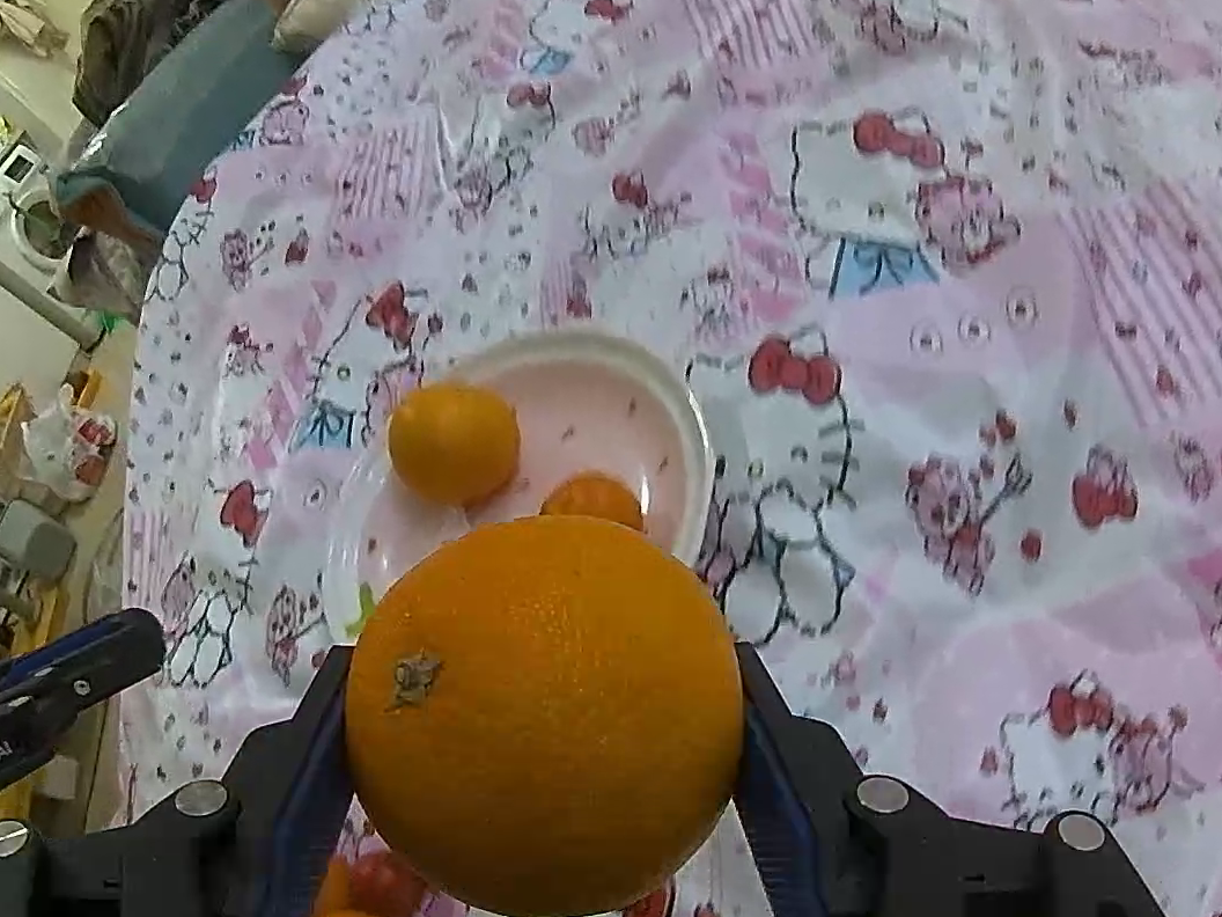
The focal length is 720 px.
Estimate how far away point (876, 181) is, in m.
0.309
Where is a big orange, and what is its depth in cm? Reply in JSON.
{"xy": [546, 691], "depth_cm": 8.7}
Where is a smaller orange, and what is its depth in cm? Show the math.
Position in the image: (591, 493)
Endpoints: (553, 490), (639, 505)
Size in pixels = sqrt((639 - 553)^2 + (505 - 490)^2) = 87 px
Actual size ≈ 3.6 cm
Distance from the camera = focal length * actual size / size in pixels = 720 * 3.6 / 87 = 29.8 cm
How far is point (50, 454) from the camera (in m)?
1.697
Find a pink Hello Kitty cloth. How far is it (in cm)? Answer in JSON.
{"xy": [1054, 237], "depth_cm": 23.1}
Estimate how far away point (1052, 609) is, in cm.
20.1
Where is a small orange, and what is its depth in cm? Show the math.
Position in the image: (450, 431)
Endpoints: (388, 444), (520, 444)
Size in pixels = 520 - 388 = 132 px
Actual size ≈ 6.4 cm
Distance from the camera = focal length * actual size / size in pixels = 720 * 6.4 / 132 = 34.9 cm
